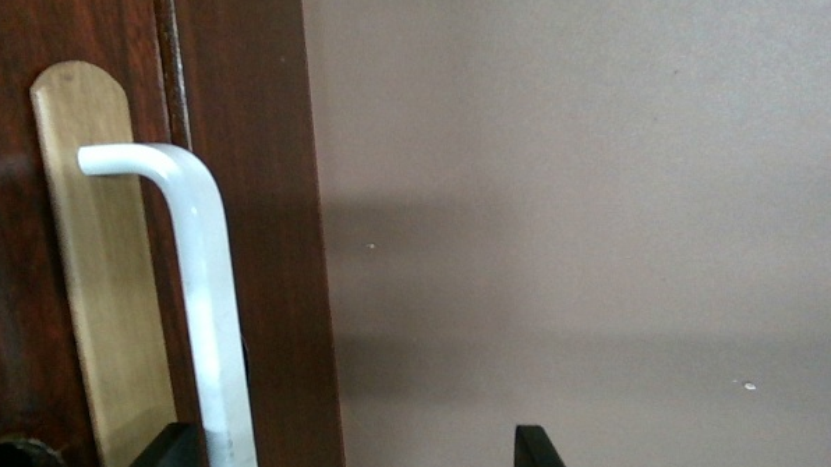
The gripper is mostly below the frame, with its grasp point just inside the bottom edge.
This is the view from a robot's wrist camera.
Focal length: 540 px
1. What is the separation between the fingertips and the white handle @ (181, 176)? Report lengths in cm. Digits only.
9.6
